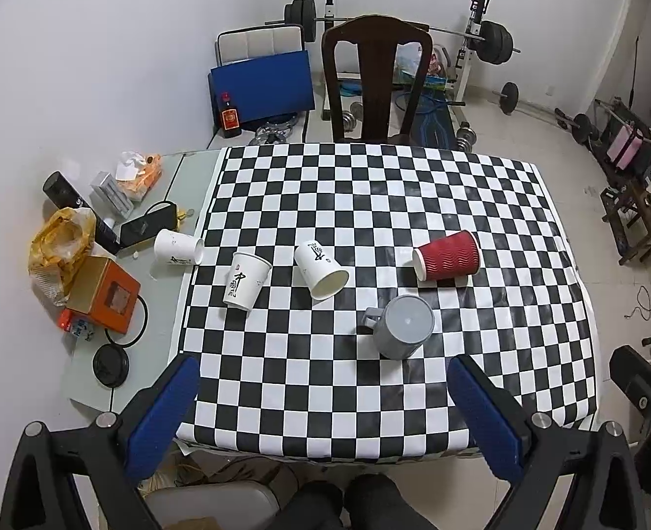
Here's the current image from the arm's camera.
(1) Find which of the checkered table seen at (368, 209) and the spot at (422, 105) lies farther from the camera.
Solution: The spot at (422, 105)
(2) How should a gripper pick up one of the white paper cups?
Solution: Gently, so it doesn't get crushed
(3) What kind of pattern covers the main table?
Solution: Black and white checks
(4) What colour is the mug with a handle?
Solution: The mug with a handle is grey.
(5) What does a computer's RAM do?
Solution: Temporarily holds data in use
